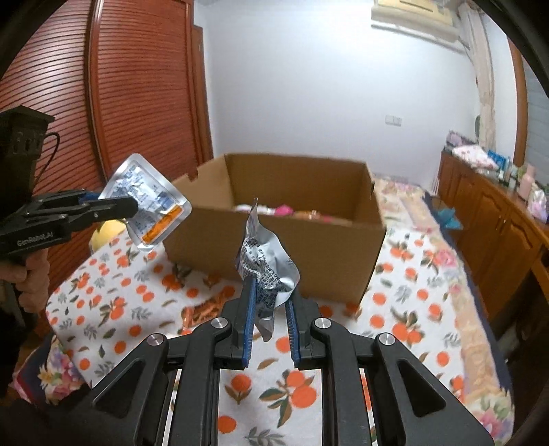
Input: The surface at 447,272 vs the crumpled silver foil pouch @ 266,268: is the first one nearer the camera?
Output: no
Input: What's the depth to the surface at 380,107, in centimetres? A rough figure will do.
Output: 156 centimetres
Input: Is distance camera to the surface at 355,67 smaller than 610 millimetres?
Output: no
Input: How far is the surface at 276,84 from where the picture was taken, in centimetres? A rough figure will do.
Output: 174 centimetres
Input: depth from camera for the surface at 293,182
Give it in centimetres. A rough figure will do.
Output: 43 centimetres
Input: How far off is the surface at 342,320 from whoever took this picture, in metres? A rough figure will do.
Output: 0.23 metres
